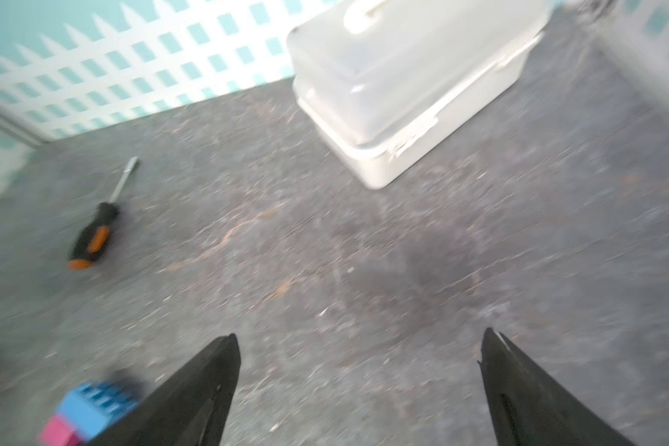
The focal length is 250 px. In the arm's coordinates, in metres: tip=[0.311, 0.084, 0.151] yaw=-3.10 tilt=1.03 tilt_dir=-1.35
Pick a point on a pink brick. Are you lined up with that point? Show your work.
Pink brick: at (56, 431)
Spot straight below the gripper: (405, 367)
Gap right in the picture ≈ -0.319 m
Gap up in the picture ≈ -0.049 m
Picture right, in the arm's axes = (cos(yaw), sin(yaw)) = (cos(-3.10), sin(-3.10)) = (-0.999, -0.042)
Picture up, in the arm's axes = (-sin(yaw), cos(yaw)) = (0.042, -0.999)
Move = gap right · picture right + gap up · picture up = -0.319 · (-0.999, -0.042) + (-0.049) · (0.042, -0.999) = (0.317, 0.062) m
New position = tip + move = (0.311, 0.084) + (0.317, 0.062) = (0.628, 0.146) m
Distance to move = √(0.317² + 0.062²) = 0.323 m
Lined up (within 0.02 m)? 0.323 ≥ 0.02, so no
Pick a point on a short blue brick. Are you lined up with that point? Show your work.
Short blue brick: at (94, 405)
Spot straight below the gripper: (405, 367)
Gap right in the picture ≈ -0.286 m
Gap up in the picture ≈ -0.030 m
Picture right, in the arm's axes = (cos(yaw), sin(yaw)) = (cos(-3.10), sin(-3.10)) = (-0.999, -0.042)
Picture up, in the arm's axes = (-sin(yaw), cos(yaw)) = (0.042, -0.999)
Move = gap right · picture right + gap up · picture up = -0.286 · (-0.999, -0.042) + (-0.030) · (0.042, -0.999) = (0.284, 0.042) m
New position = tip + move = (0.311, 0.084) + (0.284, 0.042) = (0.595, 0.126) m
Distance to move = √(0.284² + 0.042²) = 0.287 m
Lined up (within 0.02 m)? 0.287 ≥ 0.02, so no
